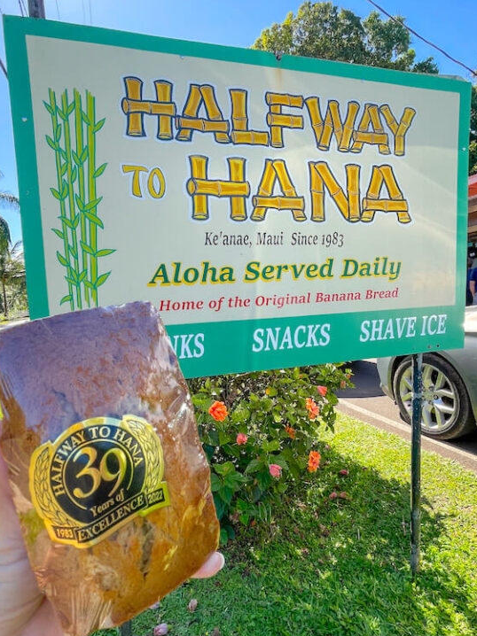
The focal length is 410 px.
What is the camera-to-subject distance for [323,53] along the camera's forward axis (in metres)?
16.9

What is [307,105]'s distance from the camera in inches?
69.2

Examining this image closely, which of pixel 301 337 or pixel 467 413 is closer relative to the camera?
pixel 301 337

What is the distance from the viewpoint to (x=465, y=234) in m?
2.09

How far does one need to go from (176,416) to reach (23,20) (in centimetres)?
144

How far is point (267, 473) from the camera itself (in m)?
2.11

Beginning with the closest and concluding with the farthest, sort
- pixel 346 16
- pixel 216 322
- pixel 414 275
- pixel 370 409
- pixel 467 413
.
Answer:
pixel 216 322 → pixel 414 275 → pixel 467 413 → pixel 370 409 → pixel 346 16

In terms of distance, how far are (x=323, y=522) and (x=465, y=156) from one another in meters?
2.17

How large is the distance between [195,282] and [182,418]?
83cm

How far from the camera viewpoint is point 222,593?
1.96 metres

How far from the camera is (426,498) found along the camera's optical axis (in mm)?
2780

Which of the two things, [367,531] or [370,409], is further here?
[370,409]

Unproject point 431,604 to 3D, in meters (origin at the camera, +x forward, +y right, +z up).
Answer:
(1.88, 0.88, -1.32)

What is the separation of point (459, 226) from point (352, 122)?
0.75m

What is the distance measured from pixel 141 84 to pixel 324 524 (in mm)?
2481

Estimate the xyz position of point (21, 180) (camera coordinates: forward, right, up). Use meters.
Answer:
(1.39, -0.74, 0.47)

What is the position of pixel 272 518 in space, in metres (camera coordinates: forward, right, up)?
(2.35, 0.19, -1.16)

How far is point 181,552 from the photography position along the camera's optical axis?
2.75ft

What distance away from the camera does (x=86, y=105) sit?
57.4 inches

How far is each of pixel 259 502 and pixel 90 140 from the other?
191cm

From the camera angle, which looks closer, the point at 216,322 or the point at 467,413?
the point at 216,322

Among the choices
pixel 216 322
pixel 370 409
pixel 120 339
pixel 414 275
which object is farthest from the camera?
pixel 370 409

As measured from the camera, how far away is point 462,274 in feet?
6.98
